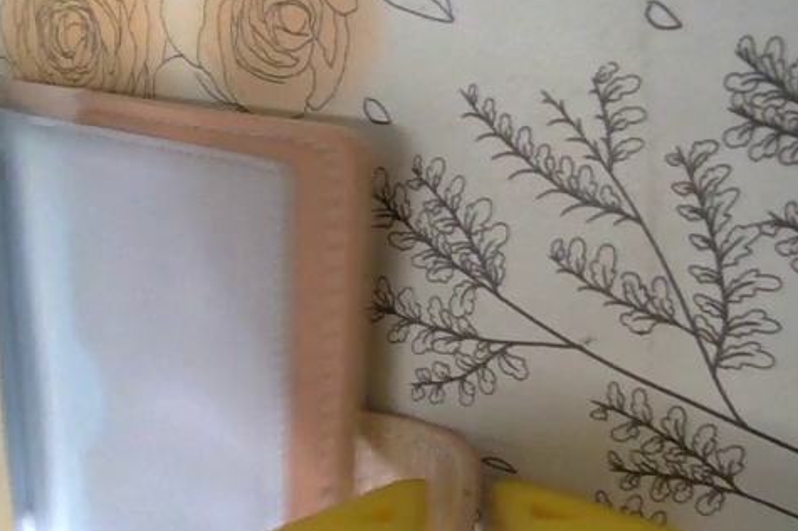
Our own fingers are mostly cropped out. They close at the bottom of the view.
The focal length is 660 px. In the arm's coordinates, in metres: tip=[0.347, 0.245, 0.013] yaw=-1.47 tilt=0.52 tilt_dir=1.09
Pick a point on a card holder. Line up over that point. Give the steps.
Card holder: at (165, 328)
Going straight down, the gripper lands at: (465, 509)
Gap right in the image: about -0.047 m
Gap up in the image: about 0.024 m
Image right, in the arm's axes = (cos(yaw), sin(yaw)) = (cos(-1.47), sin(-1.47)) = (0.101, -0.995)
Image up, in the arm's axes = (-sin(yaw), cos(yaw)) = (0.995, 0.101)
Move = gap right * image right + gap up * image up = -0.047 * (0.101, -0.995) + 0.024 * (0.995, 0.101) = (0.019, 0.049) m
Target = tip + move = (0.347, 0.245) + (0.019, 0.049) = (0.366, 0.294) m
Length of the move = sqrt(0.019^2 + 0.049^2) = 0.053 m
Lined up before the move (within 0.02 m)? 0.053 >= 0.02, so no
